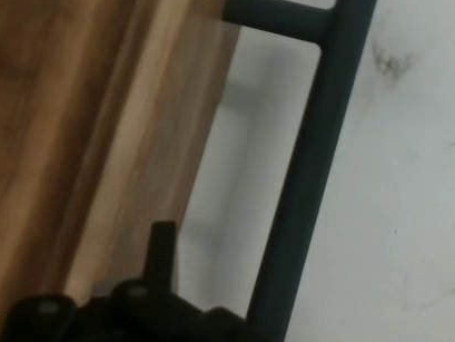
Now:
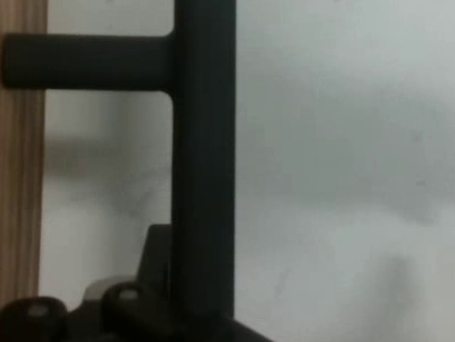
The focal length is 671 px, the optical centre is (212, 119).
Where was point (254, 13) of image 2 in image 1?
out of view
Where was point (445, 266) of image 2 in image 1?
out of view
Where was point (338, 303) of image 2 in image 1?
out of view
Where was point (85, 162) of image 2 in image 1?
out of view
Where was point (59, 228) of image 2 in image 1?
out of view
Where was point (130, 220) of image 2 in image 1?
out of view
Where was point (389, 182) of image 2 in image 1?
out of view
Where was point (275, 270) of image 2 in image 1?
out of view
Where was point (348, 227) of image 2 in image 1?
out of view
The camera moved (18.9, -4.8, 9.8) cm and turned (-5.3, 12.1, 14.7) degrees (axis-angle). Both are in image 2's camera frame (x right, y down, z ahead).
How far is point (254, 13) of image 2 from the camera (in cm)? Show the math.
Same point in image 1: out of view, so can't triangulate
Estimated depth ≈ 23.6 cm
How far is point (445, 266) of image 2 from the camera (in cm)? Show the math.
Same point in image 1: out of view, so can't triangulate
Estimated depth ≈ 23.2 cm
